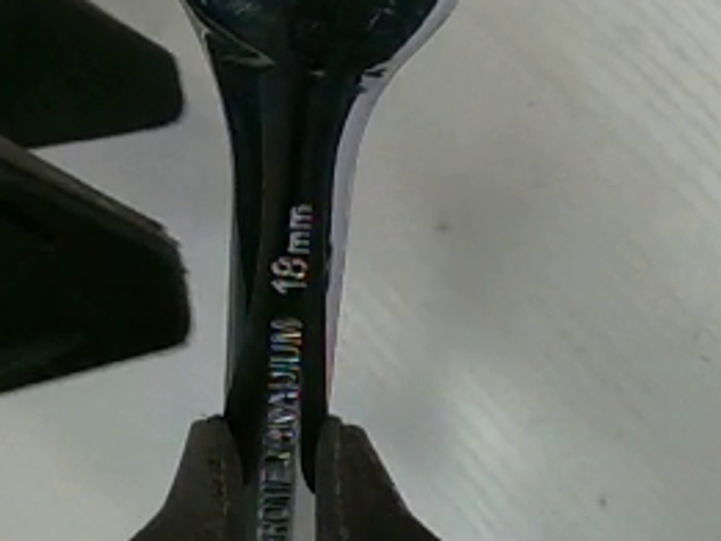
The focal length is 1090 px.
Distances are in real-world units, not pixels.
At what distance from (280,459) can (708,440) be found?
151mm

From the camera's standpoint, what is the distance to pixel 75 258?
0.352 feet

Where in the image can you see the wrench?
(305, 26)

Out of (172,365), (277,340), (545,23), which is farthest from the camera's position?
(172,365)

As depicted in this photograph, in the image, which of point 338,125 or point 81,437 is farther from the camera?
point 81,437

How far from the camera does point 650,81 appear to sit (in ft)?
0.810

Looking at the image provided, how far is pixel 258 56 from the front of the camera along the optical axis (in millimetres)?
115

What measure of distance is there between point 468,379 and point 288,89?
0.156 meters

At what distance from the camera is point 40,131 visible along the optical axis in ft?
0.623

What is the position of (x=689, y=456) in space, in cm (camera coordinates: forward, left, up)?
(25.6, -7.6, -4.3)

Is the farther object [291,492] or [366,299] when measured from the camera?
[366,299]

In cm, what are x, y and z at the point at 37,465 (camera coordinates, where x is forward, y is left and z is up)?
(28.6, 8.7, -5.2)

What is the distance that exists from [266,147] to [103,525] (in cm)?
19.3

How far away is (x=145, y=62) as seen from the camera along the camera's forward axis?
0.623 ft

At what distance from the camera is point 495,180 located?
0.256 metres

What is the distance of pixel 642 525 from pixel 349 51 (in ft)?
0.590

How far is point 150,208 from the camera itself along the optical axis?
27.1cm

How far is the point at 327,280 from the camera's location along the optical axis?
130mm
